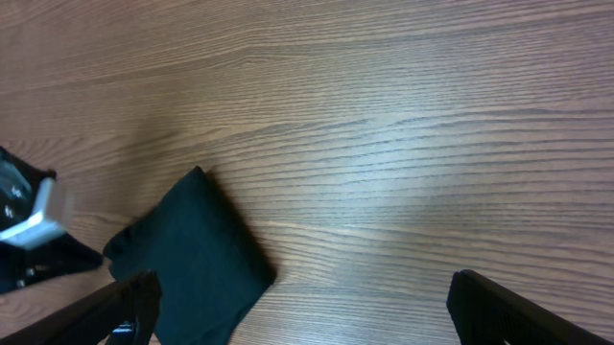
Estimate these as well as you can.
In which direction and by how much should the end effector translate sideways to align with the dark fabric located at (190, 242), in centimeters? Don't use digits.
Left fourteen centimetres

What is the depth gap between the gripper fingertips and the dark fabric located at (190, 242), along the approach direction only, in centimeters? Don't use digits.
Twenty-four centimetres

